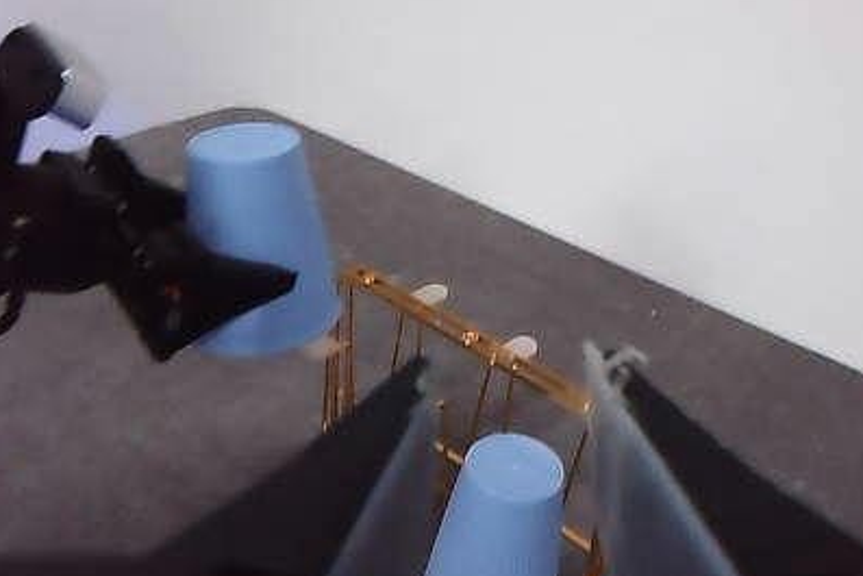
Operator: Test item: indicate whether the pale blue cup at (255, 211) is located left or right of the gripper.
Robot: left
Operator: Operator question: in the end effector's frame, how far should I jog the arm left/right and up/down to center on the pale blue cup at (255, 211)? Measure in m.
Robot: left 0.125 meters and down 0.099 meters
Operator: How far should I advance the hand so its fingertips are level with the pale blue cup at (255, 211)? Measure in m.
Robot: about 0.306 meters
